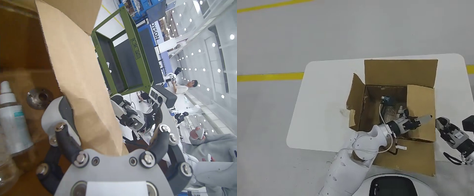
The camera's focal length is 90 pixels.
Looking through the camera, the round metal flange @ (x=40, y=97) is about 21.3 cm away.
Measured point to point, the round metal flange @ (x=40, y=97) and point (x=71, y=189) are 24.1 cm apart.
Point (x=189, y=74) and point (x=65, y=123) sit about 783.2 cm from each other.
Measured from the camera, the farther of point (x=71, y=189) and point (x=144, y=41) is point (x=144, y=41).
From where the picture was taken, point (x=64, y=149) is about 6.6 cm away.
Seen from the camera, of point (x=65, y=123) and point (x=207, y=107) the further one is point (x=207, y=107).
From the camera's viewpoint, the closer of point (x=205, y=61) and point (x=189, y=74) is point (x=205, y=61).
